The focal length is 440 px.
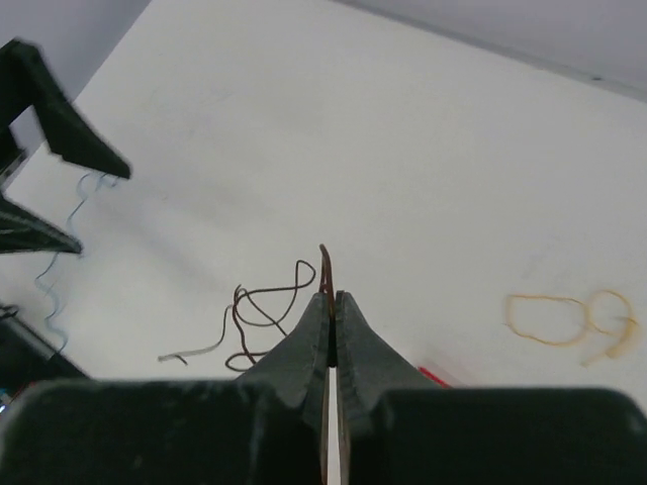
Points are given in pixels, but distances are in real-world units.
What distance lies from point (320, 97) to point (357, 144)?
0.347 feet

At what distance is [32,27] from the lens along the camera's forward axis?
742mm

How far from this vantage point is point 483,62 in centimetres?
63.4

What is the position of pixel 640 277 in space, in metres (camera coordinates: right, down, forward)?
(0.376, 0.041, 0.501)

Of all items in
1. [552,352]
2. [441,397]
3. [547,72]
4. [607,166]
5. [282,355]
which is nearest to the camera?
[441,397]

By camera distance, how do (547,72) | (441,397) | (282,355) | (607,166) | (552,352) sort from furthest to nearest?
(547,72) > (607,166) > (552,352) > (282,355) > (441,397)

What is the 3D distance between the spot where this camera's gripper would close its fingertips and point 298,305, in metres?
0.443

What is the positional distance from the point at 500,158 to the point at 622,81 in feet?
0.641

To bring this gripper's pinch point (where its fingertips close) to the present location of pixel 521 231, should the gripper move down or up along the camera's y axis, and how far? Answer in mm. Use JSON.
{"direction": "up", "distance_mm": 33}

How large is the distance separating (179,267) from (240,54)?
37.6 centimetres

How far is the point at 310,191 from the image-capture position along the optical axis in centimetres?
63.3

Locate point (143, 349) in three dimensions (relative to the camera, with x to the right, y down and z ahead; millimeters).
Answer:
(-253, 150, 618)

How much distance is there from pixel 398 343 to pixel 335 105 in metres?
0.366

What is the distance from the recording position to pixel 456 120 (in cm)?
61.5

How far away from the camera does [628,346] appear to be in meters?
0.483

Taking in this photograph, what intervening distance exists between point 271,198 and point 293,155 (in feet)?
0.247

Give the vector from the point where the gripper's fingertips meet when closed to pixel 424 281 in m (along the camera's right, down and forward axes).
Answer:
(0.126, 0.031, 0.408)

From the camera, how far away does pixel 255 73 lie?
723 millimetres

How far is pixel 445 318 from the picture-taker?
1.766 feet

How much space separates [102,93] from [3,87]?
0.498 m

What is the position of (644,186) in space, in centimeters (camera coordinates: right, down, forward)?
(40.2, -7.0, 52.9)

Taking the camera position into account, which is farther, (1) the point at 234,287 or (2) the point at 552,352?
(1) the point at 234,287

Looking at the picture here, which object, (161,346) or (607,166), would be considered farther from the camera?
(161,346)

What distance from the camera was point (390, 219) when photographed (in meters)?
0.593

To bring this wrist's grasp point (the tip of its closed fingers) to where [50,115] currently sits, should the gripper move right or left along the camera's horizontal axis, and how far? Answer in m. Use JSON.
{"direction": "left", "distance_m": 0.233}

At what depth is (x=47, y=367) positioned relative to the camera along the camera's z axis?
64.0cm

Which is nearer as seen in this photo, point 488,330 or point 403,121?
point 488,330
